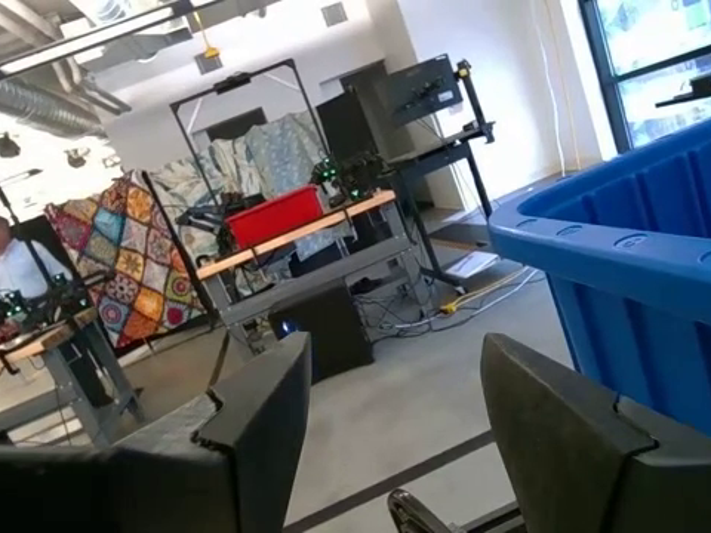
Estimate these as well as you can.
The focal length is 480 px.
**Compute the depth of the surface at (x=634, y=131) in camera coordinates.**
Depth: 198.7in.

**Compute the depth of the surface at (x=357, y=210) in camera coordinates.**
Depth: 111.8in.

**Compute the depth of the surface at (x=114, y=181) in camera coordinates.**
Depth: 197.3in.

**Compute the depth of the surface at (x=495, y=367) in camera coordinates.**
Depth: 3.8in.

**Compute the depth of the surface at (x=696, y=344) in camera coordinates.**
Depth: 6.2in.

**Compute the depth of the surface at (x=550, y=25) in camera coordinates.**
Depth: 203.0in.

